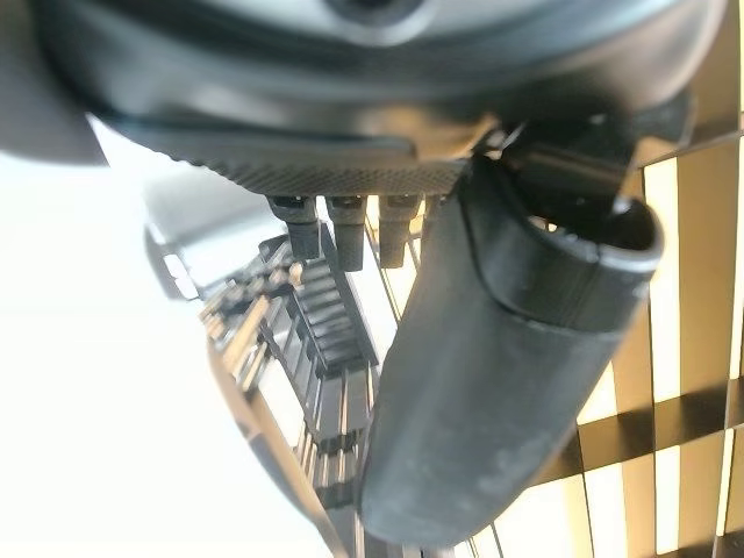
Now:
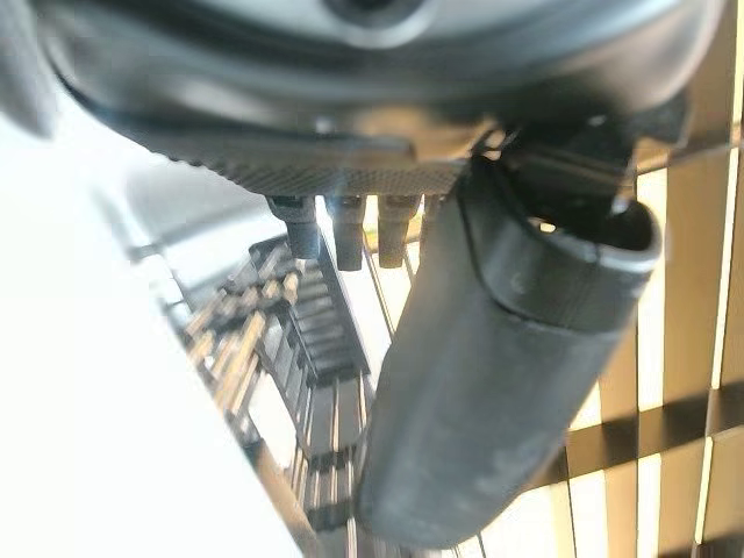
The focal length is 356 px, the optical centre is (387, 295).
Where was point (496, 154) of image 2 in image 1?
on the gripper
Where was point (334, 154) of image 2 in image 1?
on the gripper
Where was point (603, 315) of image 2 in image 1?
on the gripper
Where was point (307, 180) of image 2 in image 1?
on the gripper
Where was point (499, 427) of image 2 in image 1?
on the gripper
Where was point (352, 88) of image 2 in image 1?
on the gripper
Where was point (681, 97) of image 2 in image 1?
on the gripper
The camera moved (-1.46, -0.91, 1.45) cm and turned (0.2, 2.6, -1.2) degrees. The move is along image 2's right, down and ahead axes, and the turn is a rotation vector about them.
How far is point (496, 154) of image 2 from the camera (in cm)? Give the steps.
Same point in image 1: it moves with the camera, so can't triangulate
Depth ≈ 5.6 cm
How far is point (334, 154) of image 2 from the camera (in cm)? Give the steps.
Same point in image 1: it moves with the camera, so can't triangulate
Depth ≈ 6.2 cm
